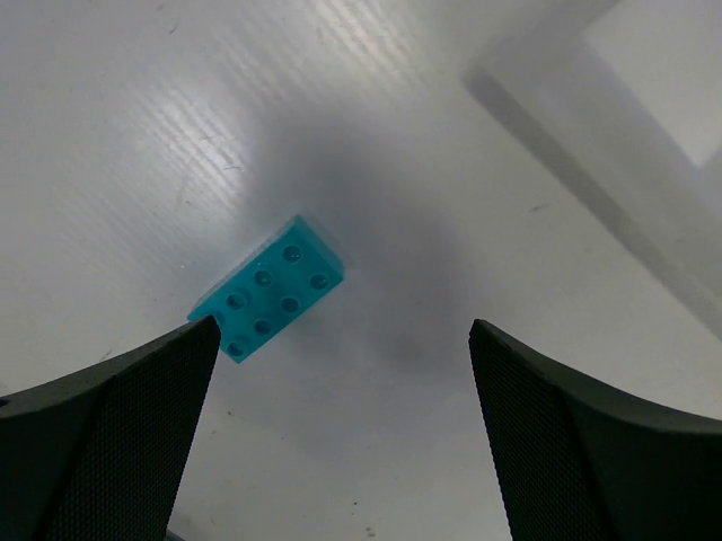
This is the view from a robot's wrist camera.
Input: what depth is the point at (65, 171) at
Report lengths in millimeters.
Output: Somewhere near 183 millimeters.
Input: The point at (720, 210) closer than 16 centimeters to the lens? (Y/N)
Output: N.
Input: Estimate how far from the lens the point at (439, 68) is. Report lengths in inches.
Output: Its depth is about 6.9 inches.
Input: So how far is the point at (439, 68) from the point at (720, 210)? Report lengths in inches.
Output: It comes to 5.7 inches.
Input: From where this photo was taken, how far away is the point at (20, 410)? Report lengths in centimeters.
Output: It's 7.2 centimeters away.
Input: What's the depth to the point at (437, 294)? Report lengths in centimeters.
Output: It's about 21.0 centimeters away.
